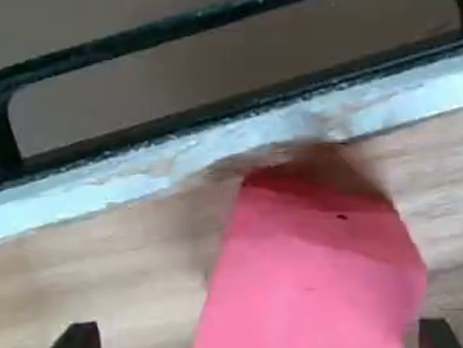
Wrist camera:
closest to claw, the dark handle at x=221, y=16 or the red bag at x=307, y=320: the red bag
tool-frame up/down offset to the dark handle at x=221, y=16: up by 8.9 cm
